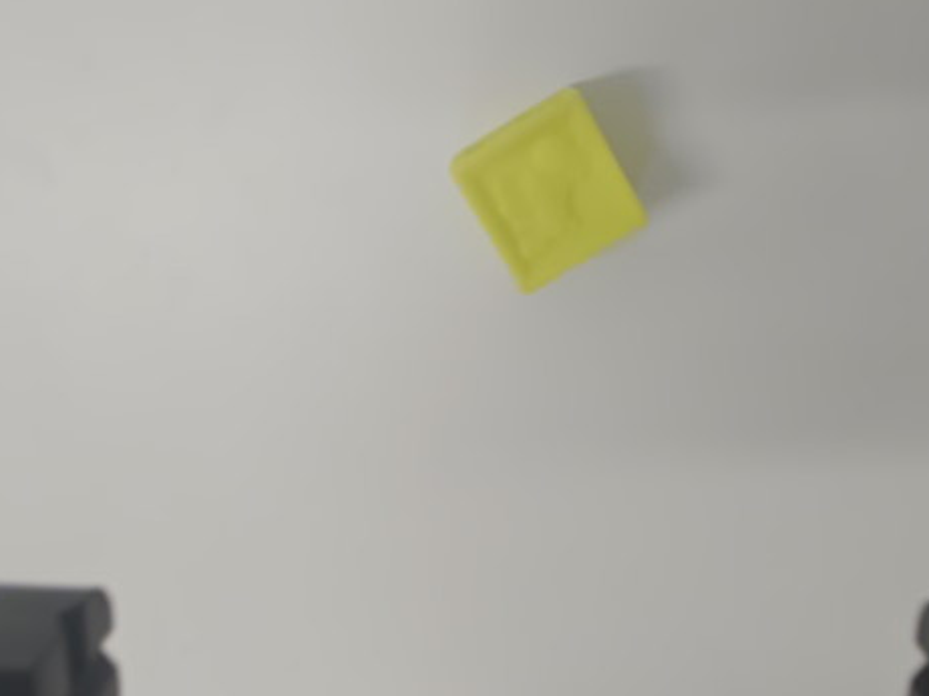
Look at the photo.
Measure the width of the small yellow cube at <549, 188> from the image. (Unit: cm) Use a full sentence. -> From the image, the width of the small yellow cube at <549, 188> is estimated at 5.2 cm.
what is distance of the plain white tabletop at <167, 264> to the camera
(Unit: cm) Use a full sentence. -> The camera sees the plain white tabletop at <167, 264> at a depth of 42.5 cm.
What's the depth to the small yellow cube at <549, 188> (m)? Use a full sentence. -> The small yellow cube at <549, 188> lies at roughly 0.364 m from the camera.
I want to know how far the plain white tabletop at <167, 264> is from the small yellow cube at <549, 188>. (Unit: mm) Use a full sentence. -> The plain white tabletop at <167, 264> and the small yellow cube at <549, 188> are 170 mm apart.
